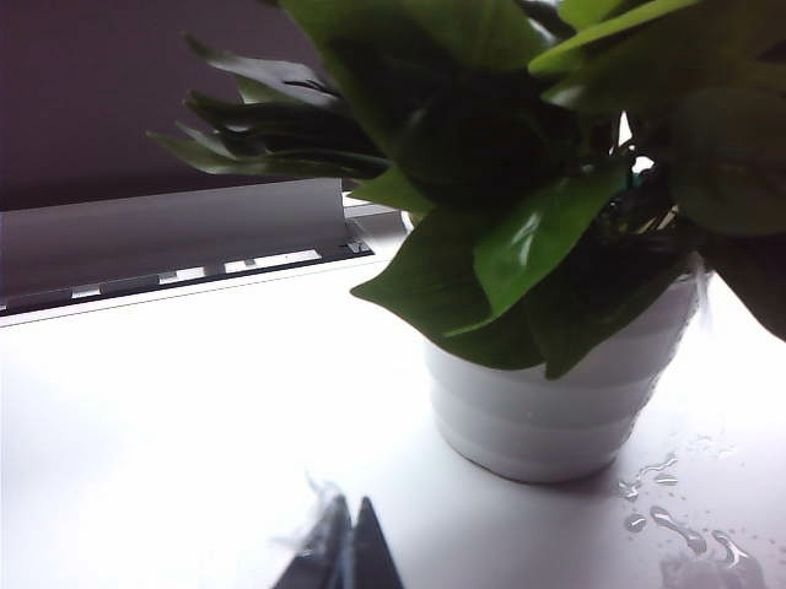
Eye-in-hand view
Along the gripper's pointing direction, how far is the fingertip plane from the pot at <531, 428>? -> 5.7 inches or so.
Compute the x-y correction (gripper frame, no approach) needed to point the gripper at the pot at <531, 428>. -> It's 2.8 inches right and 4.4 inches down.
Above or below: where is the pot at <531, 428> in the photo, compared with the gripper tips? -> The pot at <531, 428> appears above the gripper tips in the photo.
